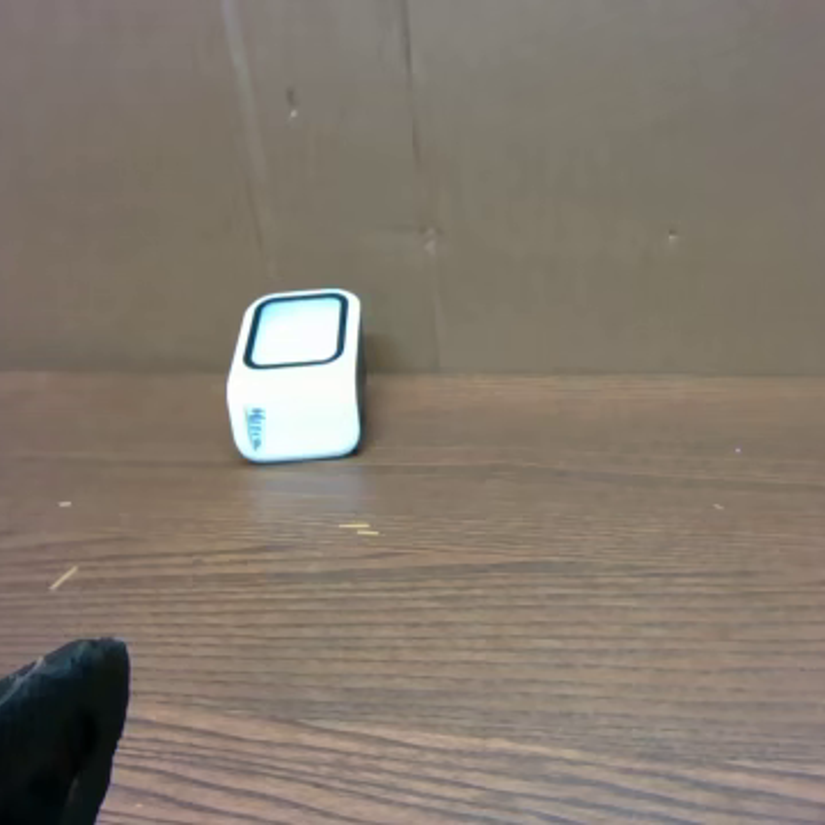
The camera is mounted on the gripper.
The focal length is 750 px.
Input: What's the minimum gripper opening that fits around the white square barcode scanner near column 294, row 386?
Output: Roughly 93 mm.
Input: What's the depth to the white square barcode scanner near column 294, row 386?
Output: 514 mm.
